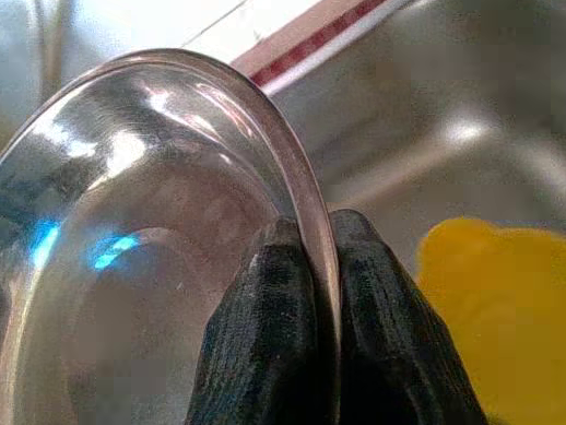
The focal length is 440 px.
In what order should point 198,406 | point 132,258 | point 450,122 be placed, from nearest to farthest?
point 198,406
point 132,258
point 450,122

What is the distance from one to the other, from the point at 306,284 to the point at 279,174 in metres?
0.027

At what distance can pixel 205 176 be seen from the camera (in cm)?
14.1

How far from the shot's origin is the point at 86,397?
0.152 metres

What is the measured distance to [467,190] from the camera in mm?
348

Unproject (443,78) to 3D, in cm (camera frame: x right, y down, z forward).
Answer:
(11.8, -9.9, 32.2)

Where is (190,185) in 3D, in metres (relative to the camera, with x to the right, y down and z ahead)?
(-0.031, -0.009, 0.147)

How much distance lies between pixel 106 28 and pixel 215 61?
325 mm

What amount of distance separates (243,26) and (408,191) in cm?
20.6

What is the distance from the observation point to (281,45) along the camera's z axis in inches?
14.41

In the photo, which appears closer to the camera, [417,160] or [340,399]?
[340,399]

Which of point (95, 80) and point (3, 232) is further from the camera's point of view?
point (3, 232)

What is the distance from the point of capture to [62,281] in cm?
17.5

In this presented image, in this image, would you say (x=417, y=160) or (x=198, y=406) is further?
(x=417, y=160)

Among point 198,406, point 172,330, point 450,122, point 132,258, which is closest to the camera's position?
point 198,406

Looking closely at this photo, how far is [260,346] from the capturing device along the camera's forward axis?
0.059 m

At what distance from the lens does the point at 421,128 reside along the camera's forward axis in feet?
1.186

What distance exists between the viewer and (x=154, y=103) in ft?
0.473

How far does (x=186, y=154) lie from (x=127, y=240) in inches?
1.71

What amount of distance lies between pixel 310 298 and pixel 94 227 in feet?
0.434

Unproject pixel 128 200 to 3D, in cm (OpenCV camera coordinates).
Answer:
(-6.0, -0.5, 16.7)

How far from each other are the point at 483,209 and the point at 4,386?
31.4 cm

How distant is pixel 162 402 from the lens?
13.1cm
